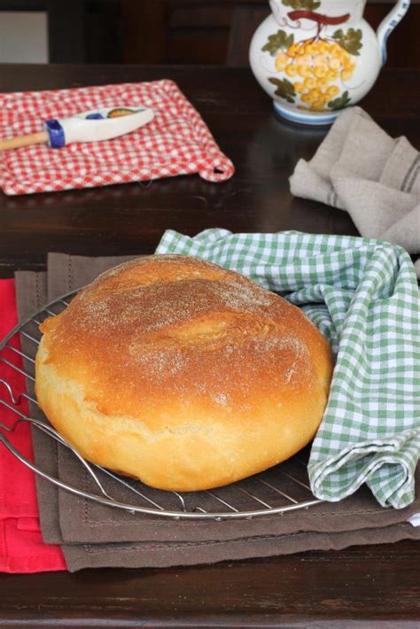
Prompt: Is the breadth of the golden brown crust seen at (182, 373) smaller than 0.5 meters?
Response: Yes

